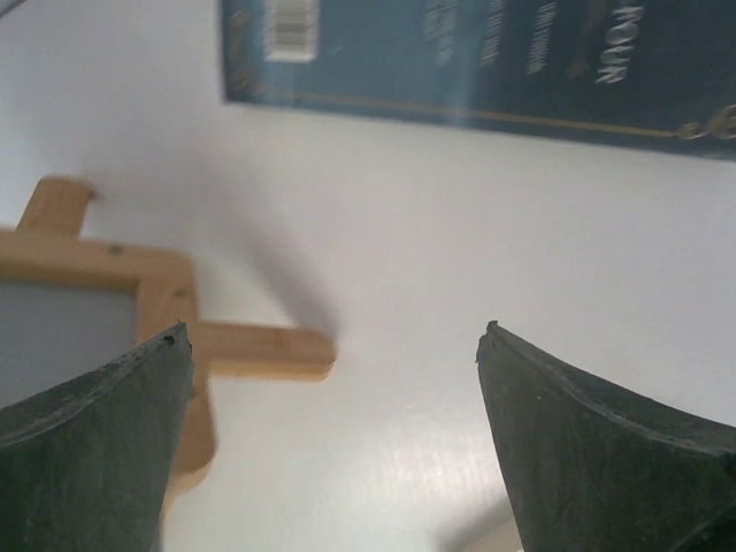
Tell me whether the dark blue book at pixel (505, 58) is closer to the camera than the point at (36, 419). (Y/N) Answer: N
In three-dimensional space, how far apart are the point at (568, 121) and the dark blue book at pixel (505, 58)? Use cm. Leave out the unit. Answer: 3.2
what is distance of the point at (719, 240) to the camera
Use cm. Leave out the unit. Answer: 19.0
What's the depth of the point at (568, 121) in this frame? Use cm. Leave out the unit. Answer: 18.0
